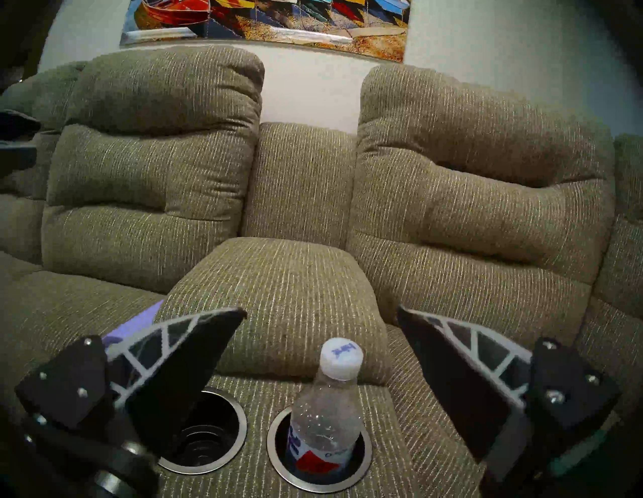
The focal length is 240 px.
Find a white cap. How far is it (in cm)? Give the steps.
Pixel: (340, 358)
Endpoints: (334, 379), (346, 338)
Span in pixels = √((346 - 334)² + (379 - 338)²) = 43 px
Real span ≈ 3.4 cm
Depth = focal length × real span / span in pixels = 240 × 3.4 / 43 = 19.0 cm
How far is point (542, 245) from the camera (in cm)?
46.3
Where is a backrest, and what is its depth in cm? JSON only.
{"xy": [152, 160], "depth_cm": 53.9}
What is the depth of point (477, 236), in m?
0.525
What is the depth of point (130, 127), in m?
0.556
